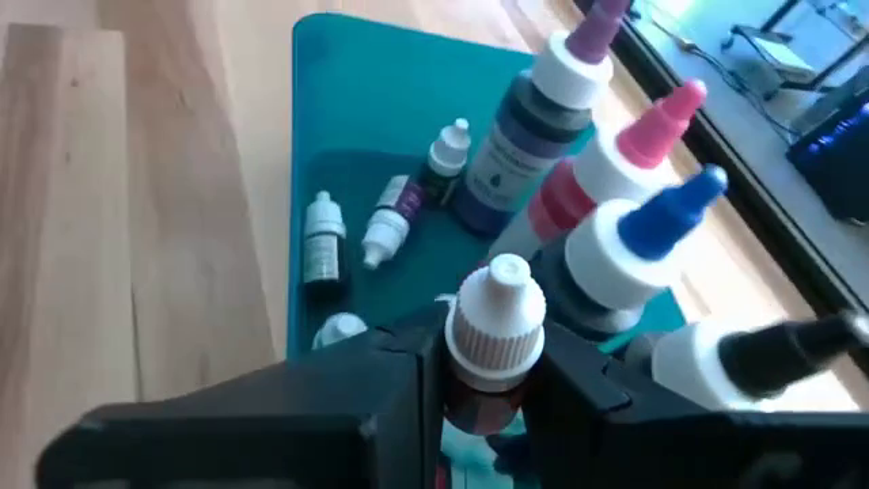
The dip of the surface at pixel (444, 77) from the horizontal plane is 84 deg.
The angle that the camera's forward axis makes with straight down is 38 deg.
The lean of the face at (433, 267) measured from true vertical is 88 deg.
